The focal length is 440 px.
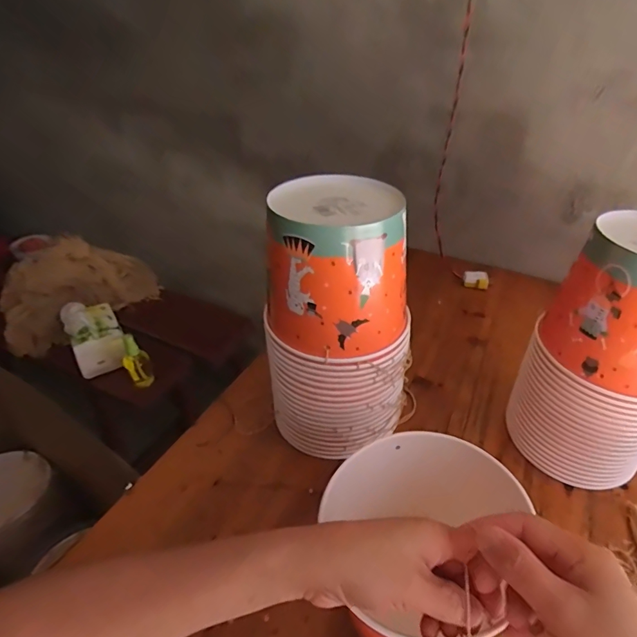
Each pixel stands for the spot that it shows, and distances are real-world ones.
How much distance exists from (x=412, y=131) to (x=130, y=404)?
0.842 m

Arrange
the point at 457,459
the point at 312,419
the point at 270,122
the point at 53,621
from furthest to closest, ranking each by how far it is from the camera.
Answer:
the point at 270,122
the point at 312,419
the point at 457,459
the point at 53,621

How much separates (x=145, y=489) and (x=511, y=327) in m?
0.585

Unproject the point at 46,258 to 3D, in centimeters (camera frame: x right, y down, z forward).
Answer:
(-57.7, -12.5, 100.8)

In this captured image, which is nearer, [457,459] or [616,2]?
[457,459]

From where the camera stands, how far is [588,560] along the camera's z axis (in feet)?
0.720

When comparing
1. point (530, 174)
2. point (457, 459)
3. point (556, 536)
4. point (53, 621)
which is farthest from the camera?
point (530, 174)

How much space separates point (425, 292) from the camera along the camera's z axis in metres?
0.776

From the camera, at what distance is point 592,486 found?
1.523ft

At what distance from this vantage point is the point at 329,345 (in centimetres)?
42.1

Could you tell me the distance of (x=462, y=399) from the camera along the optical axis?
0.588m

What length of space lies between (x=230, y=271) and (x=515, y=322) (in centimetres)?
104.8

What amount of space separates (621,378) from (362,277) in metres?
0.267

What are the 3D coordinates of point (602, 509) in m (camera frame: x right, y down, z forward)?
(0.316, 0.213, 0.446)

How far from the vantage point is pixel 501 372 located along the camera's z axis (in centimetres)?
62.3

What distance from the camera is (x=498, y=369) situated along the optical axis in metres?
0.626

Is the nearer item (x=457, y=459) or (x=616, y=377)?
(x=457, y=459)

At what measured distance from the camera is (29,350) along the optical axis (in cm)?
98.0

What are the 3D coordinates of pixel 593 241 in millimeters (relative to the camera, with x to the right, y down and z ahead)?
(266, -74, 398)

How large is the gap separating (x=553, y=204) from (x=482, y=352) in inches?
12.66

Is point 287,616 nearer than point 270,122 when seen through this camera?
Yes

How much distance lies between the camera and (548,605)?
210 millimetres

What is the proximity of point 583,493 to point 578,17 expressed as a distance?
66.4cm
